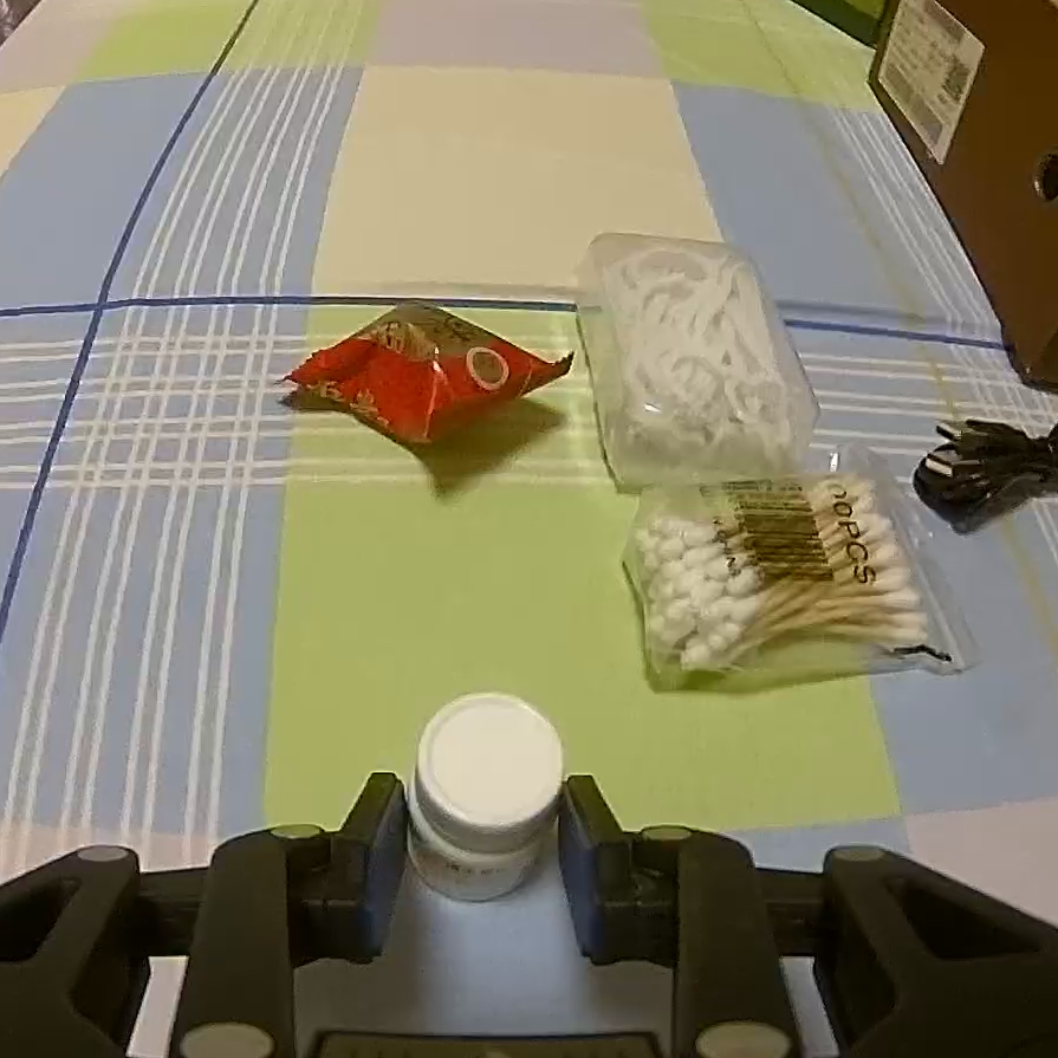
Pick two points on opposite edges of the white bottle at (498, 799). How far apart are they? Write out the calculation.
Physical size ≈ 2.1 cm
Endpoints: (410, 784), (555, 809)
Size in pixels = √((555 − 410)² + (809 − 784)²) = 147 px
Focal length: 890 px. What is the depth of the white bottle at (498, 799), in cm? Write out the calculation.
Distance = focal length × physical size / size in pixels = 890 × 2.1 / 147 = 12.7 cm
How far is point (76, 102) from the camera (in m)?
0.336
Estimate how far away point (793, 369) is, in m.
0.235
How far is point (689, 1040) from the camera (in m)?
0.062
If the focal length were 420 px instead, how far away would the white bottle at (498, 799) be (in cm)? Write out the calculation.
Distance = focal length × physical size / size in pixels = 420 × 2.1 / 147 = 6.0 cm
